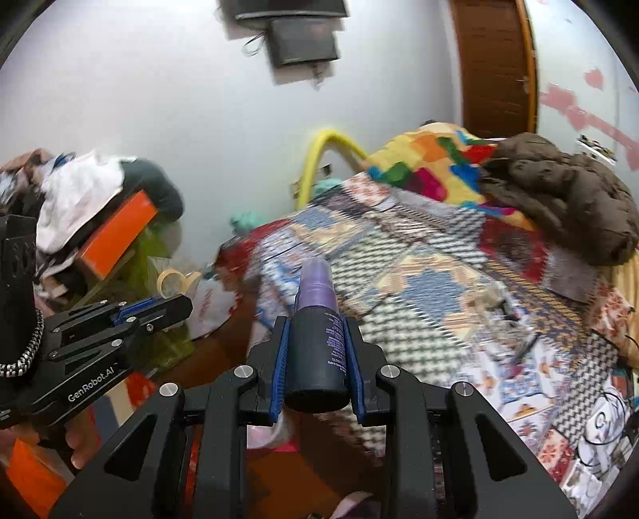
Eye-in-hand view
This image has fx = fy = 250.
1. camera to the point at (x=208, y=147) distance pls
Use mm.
About 1003mm
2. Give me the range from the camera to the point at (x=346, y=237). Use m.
About 0.581m
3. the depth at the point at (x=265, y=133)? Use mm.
About 1138mm
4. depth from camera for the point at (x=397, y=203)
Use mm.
About 768mm
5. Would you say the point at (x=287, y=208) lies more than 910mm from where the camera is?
Yes
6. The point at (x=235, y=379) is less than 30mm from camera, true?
No
